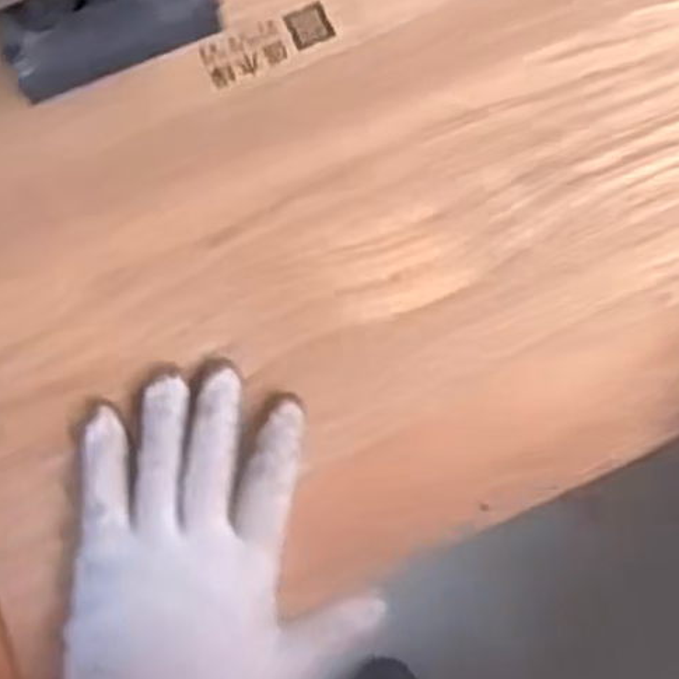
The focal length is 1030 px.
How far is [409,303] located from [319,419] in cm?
7.0

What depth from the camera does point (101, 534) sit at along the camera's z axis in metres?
0.470

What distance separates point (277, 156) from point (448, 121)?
0.293 ft

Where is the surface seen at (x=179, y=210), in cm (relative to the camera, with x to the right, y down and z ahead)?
(-8.1, -6.5, 51.7)

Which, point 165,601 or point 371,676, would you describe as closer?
point 165,601

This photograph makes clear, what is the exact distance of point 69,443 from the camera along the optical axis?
0.498m

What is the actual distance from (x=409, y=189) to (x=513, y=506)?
15.8 cm

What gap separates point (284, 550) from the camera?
478 millimetres

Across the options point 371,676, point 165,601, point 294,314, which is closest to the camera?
point 165,601

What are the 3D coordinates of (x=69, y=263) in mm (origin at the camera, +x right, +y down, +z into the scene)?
(-134, -38, 512)

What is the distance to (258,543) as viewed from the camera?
1.550 feet

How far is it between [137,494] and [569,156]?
10.30 inches

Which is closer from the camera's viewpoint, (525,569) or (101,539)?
(101,539)

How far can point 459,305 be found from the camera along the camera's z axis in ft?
1.650

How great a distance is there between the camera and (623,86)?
0.517 metres

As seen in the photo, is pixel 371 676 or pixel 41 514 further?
pixel 371 676

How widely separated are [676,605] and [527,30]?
2.879 ft

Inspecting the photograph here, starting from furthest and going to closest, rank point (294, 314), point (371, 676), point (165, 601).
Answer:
point (371, 676) > point (294, 314) > point (165, 601)

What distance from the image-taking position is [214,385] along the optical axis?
0.487 m

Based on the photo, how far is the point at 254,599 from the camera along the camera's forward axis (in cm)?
46.8

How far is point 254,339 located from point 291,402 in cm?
3.7

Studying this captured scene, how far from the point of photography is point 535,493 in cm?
48.8

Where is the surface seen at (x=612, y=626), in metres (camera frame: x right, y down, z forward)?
(0.309, 0.318, 1.238)
